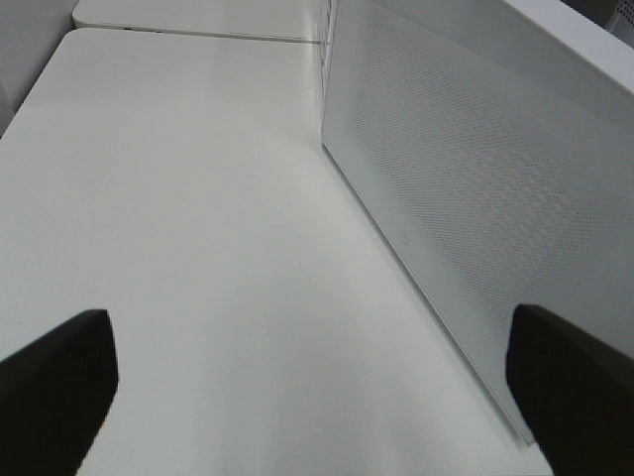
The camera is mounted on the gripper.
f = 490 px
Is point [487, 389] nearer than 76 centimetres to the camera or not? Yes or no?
yes
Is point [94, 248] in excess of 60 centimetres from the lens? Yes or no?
no
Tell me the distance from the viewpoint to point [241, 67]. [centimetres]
Somewhere near 60.4 centimetres.
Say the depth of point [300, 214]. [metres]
Around 0.447 metres.
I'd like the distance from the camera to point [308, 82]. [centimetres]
Somewhere near 59.2 centimetres.
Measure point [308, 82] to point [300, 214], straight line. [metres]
Close to 0.216 metres.
